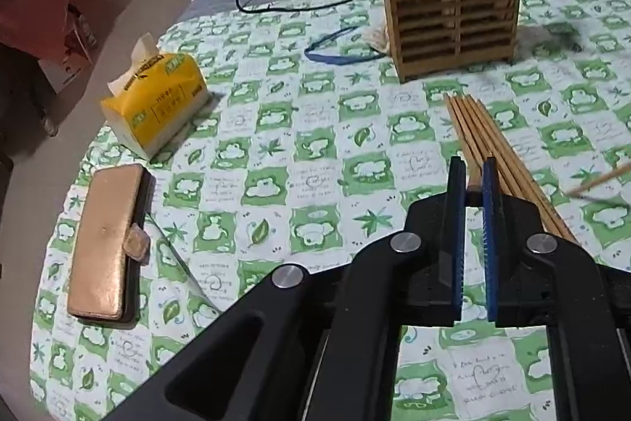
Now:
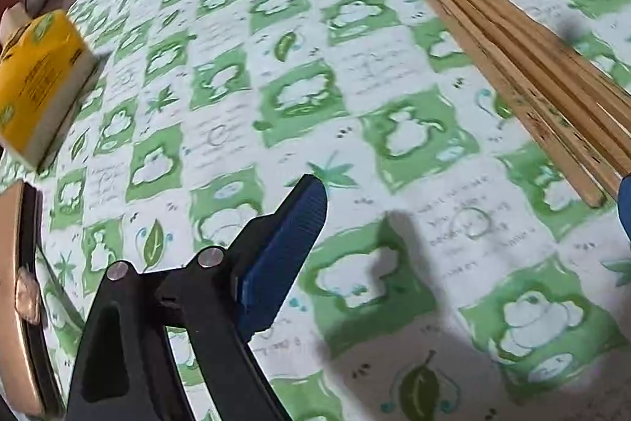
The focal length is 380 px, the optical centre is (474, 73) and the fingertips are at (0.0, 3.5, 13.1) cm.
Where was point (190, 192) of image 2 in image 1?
[292, 209]
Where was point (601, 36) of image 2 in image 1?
[554, 171]
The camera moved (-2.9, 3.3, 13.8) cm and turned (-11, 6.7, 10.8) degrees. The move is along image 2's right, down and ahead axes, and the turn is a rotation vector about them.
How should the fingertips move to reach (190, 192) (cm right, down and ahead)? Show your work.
Match in image 1: (292, 209)
Lens distortion: too large to triangulate
Depth by eye ≈ 13.8 cm
Right of the camera ≈ -13.6 cm
Down from the camera ≈ 5.7 cm
Offset = (right, down, depth) - fingertips = (-13.6, 5.7, 13.8) - (0.0, 3.5, 13.1) = (-13.6, 2.2, 0.7) cm
Between the fingers? no
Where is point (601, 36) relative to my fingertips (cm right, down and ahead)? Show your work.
Match in image 1: (554, 171)
Lens distortion: small
Without the rotation = (554, 171) rotated by (11, -6.7, -10.8) degrees = (517, 83)
Parallax in x = 517 - 601 = -84 px
Pixels from centre = 517 - 474 = 43 px
Depth = (focal length · move right - pixels from centre · move ahead) / parallax = (380 · (-2.9) - 43 · 13.8) / (-84) = (-1102 - 593.4) / (-84) = -1695.4 / (-84) = 20.2 cm
Right of the camera ≈ 7.0 cm
Down from the camera ≈ -2.1 cm
Offset = (right, down, depth) - fingertips = (7.0, -2.1, 20.2) - (0.0, 3.5, 13.1) = (7.0, -5.6, 7.1) cm
Between the fingers? no
